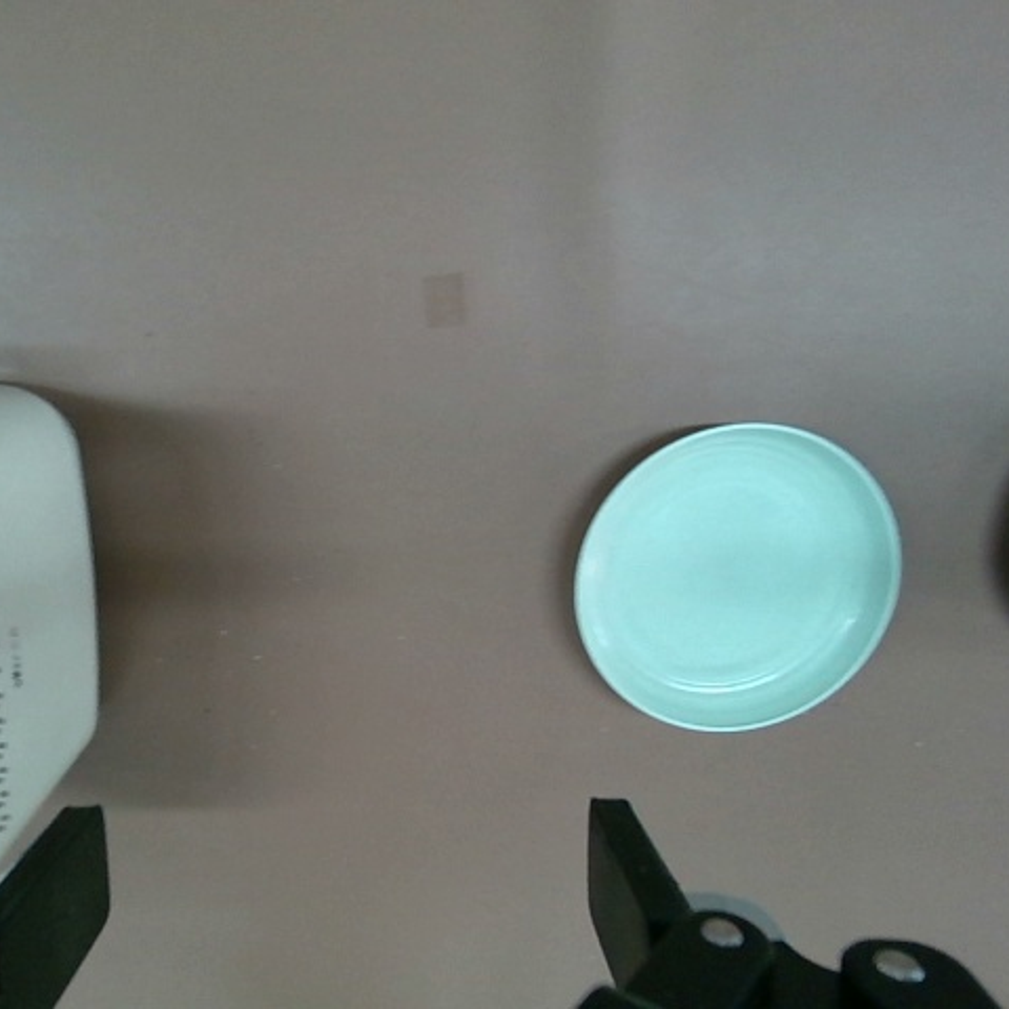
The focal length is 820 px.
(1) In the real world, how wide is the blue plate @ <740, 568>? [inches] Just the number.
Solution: 7.9
